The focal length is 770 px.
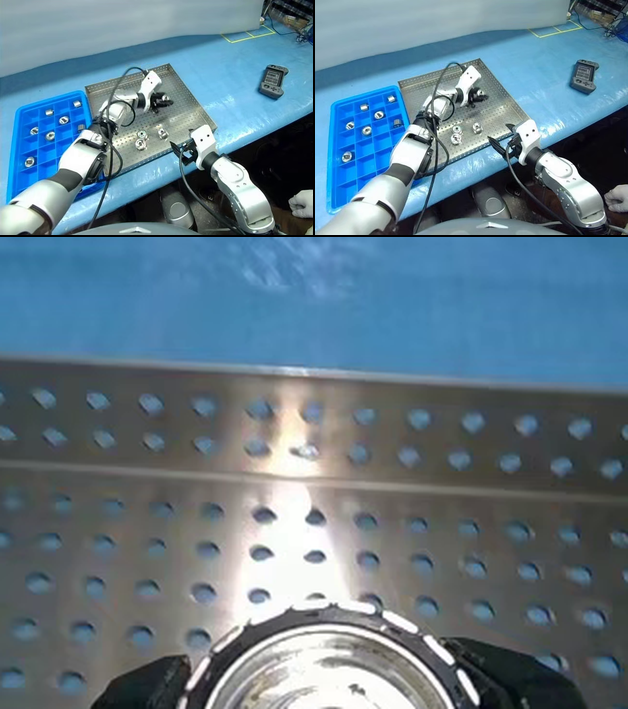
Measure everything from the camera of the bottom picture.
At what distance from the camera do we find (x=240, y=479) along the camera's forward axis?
0.823 feet

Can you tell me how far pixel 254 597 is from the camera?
8.73 inches

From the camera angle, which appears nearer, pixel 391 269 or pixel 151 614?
pixel 151 614

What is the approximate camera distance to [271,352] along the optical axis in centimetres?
31.6

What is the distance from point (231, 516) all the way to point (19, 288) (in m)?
0.168

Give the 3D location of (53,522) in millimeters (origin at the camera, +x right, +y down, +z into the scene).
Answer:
(-83, 15, 236)

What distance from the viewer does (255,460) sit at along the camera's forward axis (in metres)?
0.250

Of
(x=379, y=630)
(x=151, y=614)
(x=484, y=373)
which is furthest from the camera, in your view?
(x=484, y=373)

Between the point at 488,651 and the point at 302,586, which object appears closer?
the point at 488,651

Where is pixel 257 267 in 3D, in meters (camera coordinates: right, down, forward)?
(-0.026, -0.092, 0.358)

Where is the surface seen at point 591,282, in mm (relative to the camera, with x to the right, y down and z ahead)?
(125, -85, 370)

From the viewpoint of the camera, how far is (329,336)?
32.5 centimetres

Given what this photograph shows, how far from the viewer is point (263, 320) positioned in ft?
1.080

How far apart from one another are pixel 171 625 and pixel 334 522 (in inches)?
2.42

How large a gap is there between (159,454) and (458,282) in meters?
0.179

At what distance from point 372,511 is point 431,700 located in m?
0.161

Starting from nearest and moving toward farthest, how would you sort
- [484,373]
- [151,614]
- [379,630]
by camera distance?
[379,630]
[151,614]
[484,373]

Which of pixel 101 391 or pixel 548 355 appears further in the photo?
pixel 548 355

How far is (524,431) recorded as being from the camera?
0.246 metres

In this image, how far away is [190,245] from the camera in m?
0.367

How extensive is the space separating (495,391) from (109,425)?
11.9cm

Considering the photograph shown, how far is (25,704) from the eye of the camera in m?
0.194
